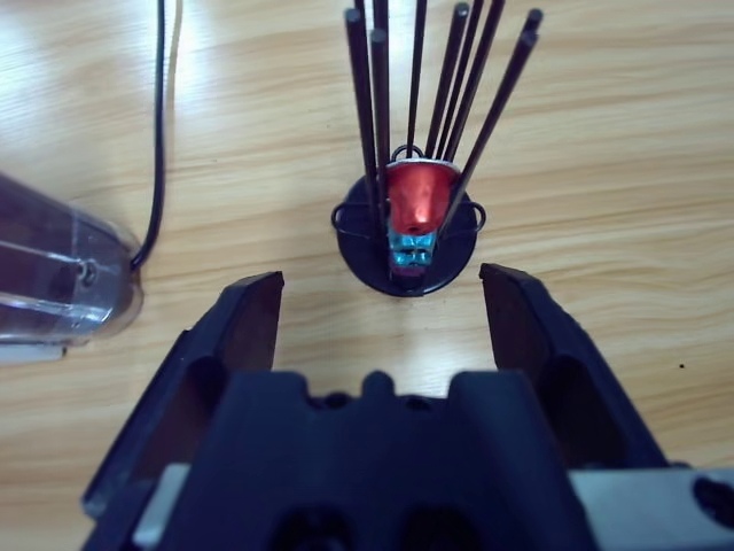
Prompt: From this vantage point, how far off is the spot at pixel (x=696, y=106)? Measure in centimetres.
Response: 28.7

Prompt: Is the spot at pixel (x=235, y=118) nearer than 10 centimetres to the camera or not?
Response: No

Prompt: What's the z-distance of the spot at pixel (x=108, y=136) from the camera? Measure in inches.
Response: 11.6

